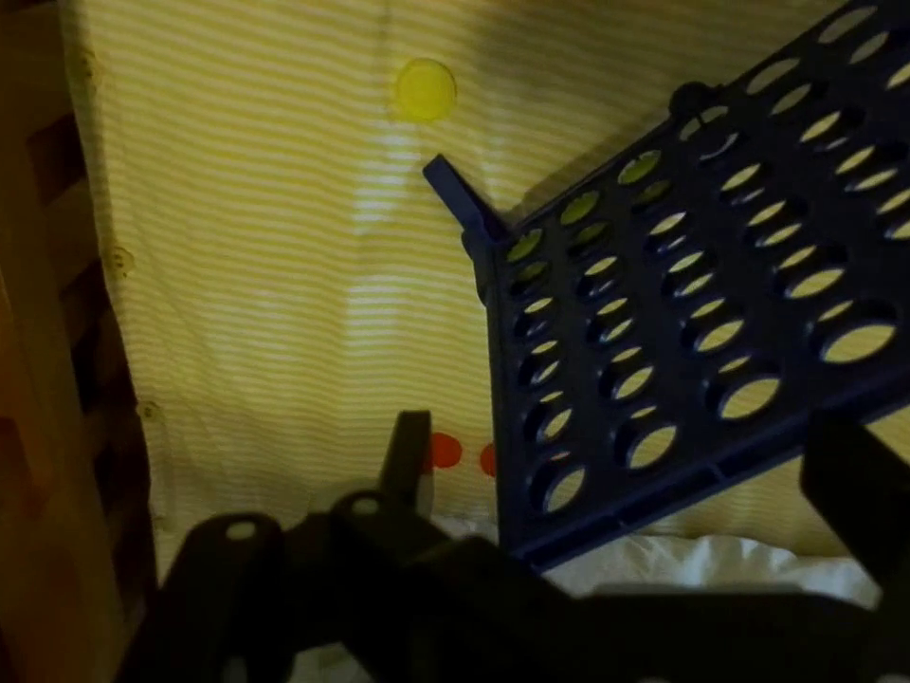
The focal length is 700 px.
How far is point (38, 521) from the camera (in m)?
0.398
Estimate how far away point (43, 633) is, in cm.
42.1
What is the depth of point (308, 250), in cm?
42.1
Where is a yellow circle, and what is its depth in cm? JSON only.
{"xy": [424, 79], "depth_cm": 36.5}
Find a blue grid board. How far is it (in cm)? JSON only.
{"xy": [748, 212], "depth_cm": 25.8}
